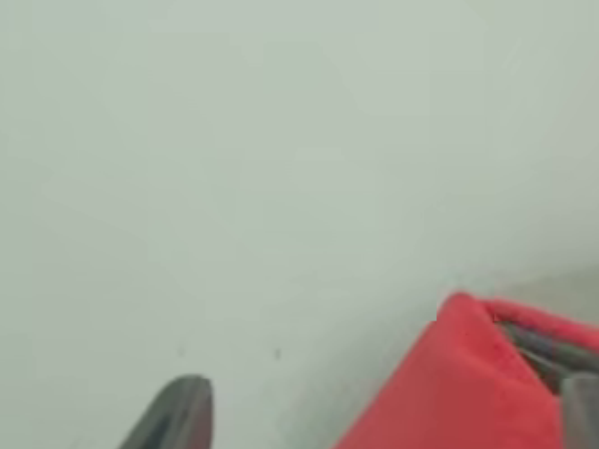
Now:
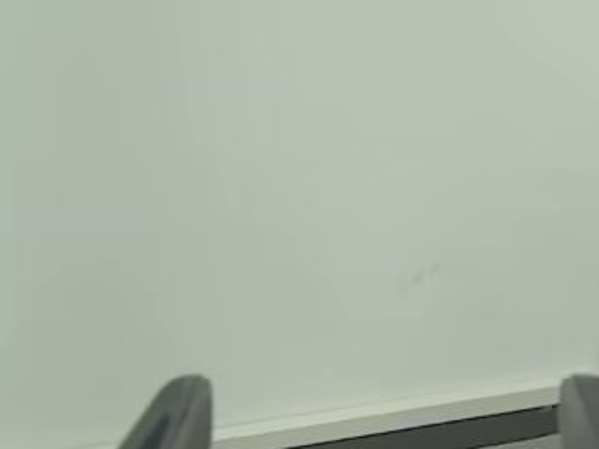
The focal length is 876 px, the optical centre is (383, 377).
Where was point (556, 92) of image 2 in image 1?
[160, 264]
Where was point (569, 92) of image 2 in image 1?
[173, 263]
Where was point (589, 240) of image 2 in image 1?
[223, 397]
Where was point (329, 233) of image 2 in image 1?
out of view
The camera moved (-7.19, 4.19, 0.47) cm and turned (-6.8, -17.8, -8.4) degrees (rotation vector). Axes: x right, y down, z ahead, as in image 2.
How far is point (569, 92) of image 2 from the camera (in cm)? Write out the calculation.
In image 1: (173, 263)
Lens distortion: small
Without the rotation = (173, 263) rotated by (6.8, 17.8, 8.4) degrees = (473, 149)
Parallax in x = 473 − 569 = -96 px
Pixels from centre = 473 − 383 = 90 px
Depth = (focal length × move right − pixels from centre × move ahead) / parallax = (876 × (-7.19) − 90 × 0.47) / (-96) = (-6298.44 − 42.3) / (-96) = -6340.74 / (-96) = 66.0 cm
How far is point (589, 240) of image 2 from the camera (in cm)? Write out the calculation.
In image 1: (223, 397)
Lens distortion: small
Without the rotation = (223, 397) rotated by (6.8, 17.8, 8.4) degrees = (503, 289)
Parallax in x = 503 − 589 = -86 px
Pixels from centre = 503 − 383 = 120 px
Depth = (focal length × move right − pixels from centre × move ahead) / parallax = (876 × (-7.19) − 120 × 0.47) / (-86) = (-6298.44 − 56.4) / (-86) = -6354.84 / (-86) = 73.9 cm
